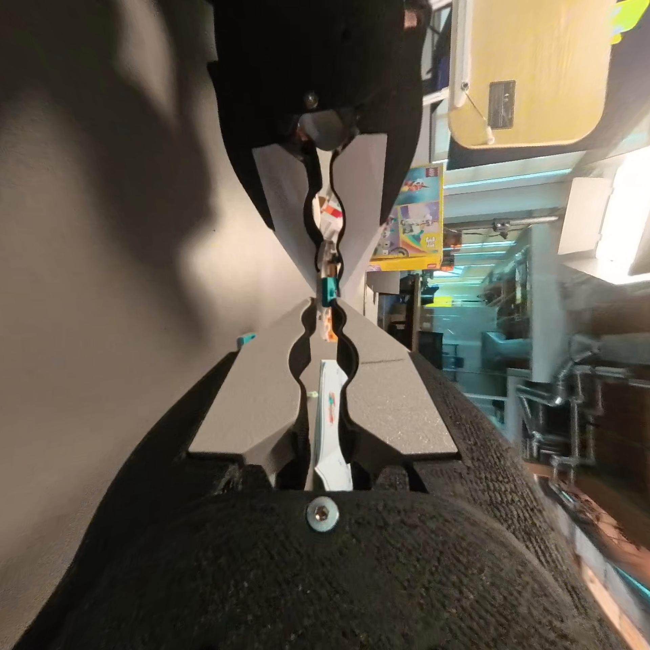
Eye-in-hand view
How far does the camera sit from pixel (378, 630)? Give it in cm.

3.8cm

How far does the camera sit from pixel (482, 187)? Give it in cm.

466.9cm

How far does the camera sit from pixel (136, 180)? Give it in cm.

11.9cm

How far does the camera sit from pixel (95, 580)? Give it in cm.

4.5cm

How far does the camera sit from pixel (113, 614)? Give it in cm.

3.9cm

How far does the camera sit from pixel (597, 187)? Give it in cm.

63.3cm

